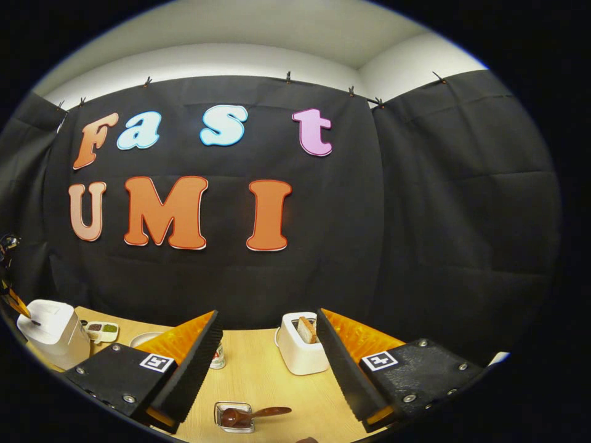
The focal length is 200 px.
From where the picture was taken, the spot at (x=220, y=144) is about seventy centimetres away.
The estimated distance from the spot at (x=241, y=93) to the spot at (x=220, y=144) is thirty-five centimetres.
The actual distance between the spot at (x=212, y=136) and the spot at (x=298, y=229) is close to fifty-seven centimetres.
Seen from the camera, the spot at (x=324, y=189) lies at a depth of eighty-six centimetres.
